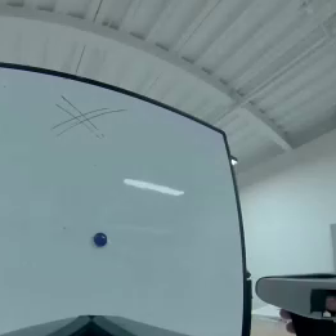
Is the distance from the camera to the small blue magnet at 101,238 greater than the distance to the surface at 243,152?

no

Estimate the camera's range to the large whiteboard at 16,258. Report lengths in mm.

approx. 243 mm

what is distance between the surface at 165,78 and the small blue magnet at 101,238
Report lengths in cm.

approx. 221.2 cm

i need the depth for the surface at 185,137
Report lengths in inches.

approx. 28.1 in

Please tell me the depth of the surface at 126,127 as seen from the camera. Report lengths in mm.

approx. 559 mm

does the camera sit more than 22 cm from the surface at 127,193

yes

